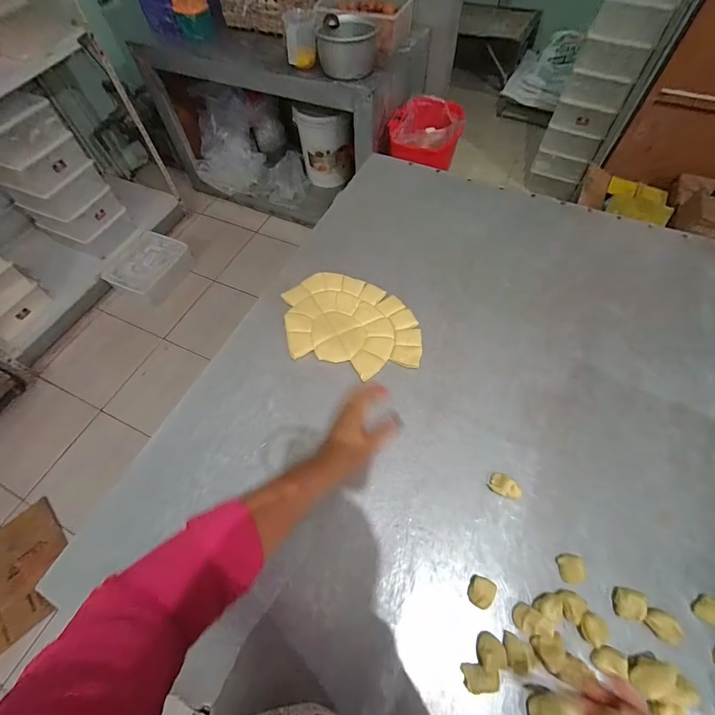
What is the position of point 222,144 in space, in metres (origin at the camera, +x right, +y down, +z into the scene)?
(-0.801, -1.259, 2.087)

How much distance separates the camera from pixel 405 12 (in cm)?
153.8

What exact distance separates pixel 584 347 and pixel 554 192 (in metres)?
1.951

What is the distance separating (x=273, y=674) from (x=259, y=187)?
2.277 m

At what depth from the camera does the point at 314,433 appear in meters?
0.569

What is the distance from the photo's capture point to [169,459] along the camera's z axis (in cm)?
56.0

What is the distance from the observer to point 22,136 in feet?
4.756

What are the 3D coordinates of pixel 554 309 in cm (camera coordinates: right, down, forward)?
(38.3, -9.4, 68.6)

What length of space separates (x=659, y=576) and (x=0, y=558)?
195.3cm

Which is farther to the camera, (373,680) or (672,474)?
(672,474)

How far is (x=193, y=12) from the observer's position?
1616 mm

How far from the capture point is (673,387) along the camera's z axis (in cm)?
60.5

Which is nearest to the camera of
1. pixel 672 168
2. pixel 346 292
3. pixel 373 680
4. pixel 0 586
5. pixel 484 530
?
pixel 373 680

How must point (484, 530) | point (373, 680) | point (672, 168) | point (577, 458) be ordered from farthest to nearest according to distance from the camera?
point (672, 168)
point (577, 458)
point (484, 530)
point (373, 680)

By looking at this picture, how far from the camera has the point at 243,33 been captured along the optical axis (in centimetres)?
172.6

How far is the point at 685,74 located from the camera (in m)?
1.442

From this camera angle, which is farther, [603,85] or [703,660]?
[603,85]

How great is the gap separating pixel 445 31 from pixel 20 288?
90.87 inches

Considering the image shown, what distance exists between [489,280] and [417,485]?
1.433ft

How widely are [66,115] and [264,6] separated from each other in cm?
135.2

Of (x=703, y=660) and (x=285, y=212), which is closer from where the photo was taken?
(x=703, y=660)

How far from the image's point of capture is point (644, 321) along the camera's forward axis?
0.666 m

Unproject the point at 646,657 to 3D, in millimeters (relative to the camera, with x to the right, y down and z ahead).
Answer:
(342, 355, 417)
